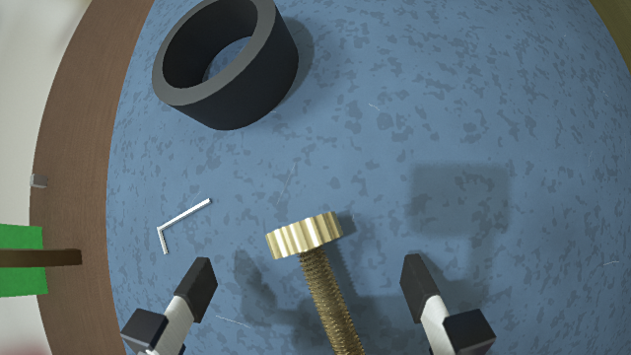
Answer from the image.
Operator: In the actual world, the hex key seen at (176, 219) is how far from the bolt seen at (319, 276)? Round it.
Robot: 12 cm.
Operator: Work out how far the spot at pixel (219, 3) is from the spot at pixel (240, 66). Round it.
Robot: 8 cm.
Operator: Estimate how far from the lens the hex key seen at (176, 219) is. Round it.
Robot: 16 cm.
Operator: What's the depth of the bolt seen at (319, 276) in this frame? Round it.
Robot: 11 cm.
